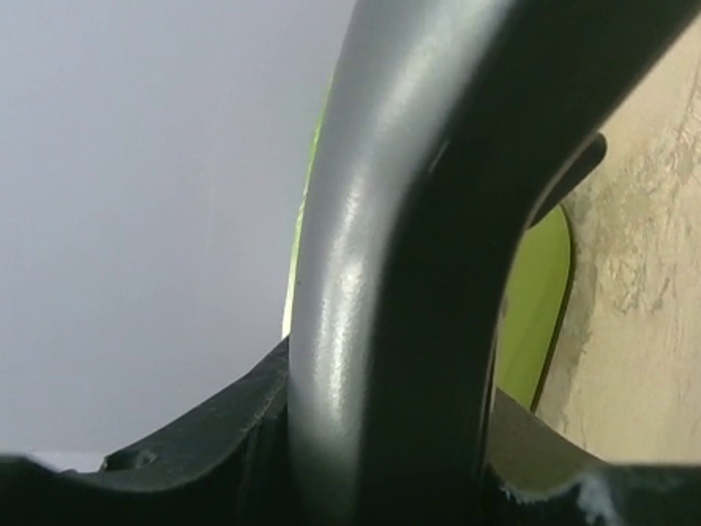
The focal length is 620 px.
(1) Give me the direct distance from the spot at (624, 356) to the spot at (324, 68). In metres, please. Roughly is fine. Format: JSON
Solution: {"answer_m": 0.41}
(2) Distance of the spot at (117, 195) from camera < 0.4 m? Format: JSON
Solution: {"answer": false}
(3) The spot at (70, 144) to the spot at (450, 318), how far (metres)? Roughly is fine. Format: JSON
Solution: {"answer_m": 0.60}
